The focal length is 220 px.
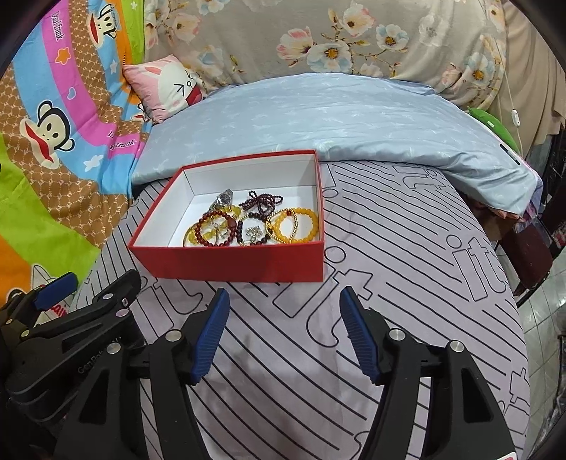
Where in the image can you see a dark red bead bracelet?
[217, 226]

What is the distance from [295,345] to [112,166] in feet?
1.943

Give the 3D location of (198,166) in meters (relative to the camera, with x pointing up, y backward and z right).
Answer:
(0.119, -0.333, -0.142)

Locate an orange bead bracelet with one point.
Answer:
[295,224]

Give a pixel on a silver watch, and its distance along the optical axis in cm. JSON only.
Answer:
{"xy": [222, 198], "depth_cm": 32.9}

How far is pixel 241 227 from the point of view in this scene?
0.972ft

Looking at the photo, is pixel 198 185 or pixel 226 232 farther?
pixel 198 185

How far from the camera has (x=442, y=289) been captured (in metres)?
0.198

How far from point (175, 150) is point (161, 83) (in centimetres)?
54.3

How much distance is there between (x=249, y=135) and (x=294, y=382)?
46.2 cm

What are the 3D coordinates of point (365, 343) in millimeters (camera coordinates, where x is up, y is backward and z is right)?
(-42, -75, 32)

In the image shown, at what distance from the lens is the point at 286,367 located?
0.581 feet

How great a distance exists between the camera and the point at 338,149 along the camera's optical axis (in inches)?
14.60

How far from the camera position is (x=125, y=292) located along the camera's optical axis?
106 millimetres

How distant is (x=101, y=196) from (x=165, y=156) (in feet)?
0.634

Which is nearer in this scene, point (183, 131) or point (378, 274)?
point (378, 274)

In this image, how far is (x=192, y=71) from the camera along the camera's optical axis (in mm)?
816

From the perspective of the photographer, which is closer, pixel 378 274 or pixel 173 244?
pixel 378 274

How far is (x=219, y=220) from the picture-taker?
0.318m

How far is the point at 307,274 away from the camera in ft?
0.722
